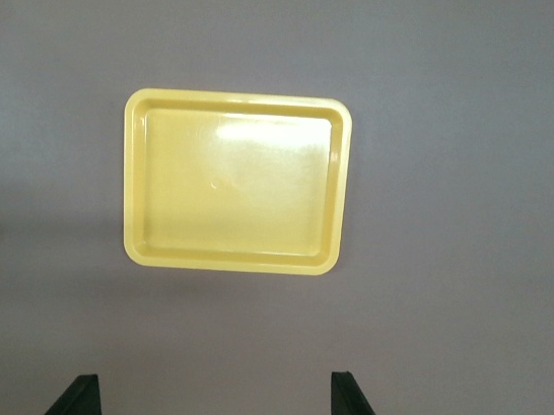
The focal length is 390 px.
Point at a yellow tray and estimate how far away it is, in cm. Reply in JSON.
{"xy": [234, 185], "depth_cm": 61.4}
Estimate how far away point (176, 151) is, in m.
0.606
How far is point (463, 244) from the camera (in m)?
0.620
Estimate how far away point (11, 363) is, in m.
0.673
